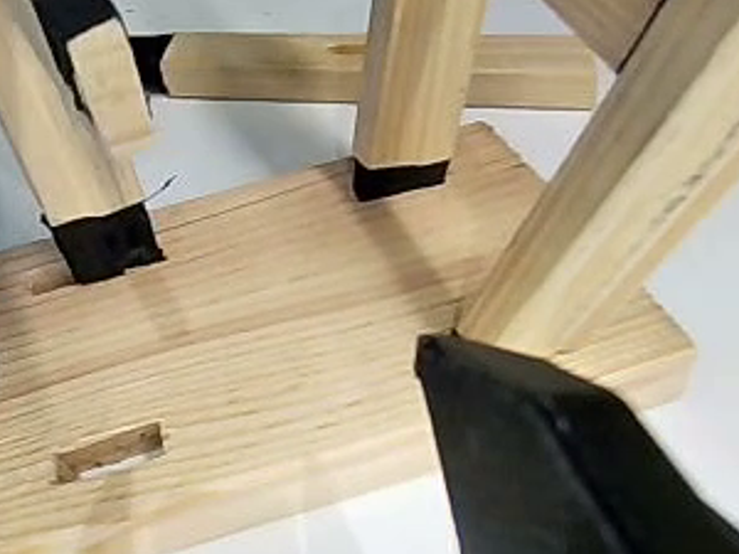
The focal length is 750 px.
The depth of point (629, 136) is 0.180 m.
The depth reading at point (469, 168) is 0.308 m.
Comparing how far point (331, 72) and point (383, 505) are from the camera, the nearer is point (383, 505).
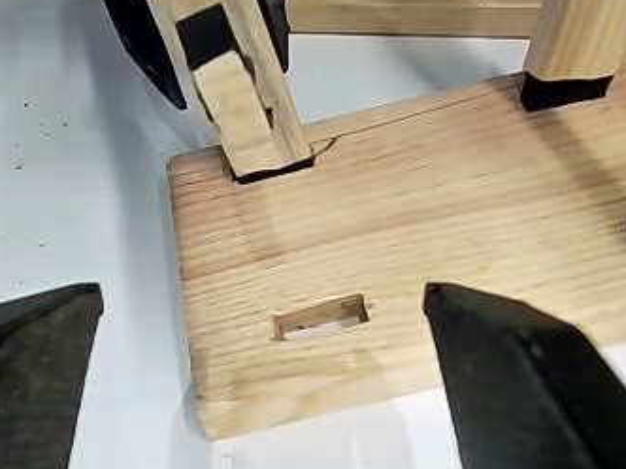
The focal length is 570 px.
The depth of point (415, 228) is 0.229 m.
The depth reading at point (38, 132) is 0.335 m.
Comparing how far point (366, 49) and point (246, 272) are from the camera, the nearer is point (246, 272).
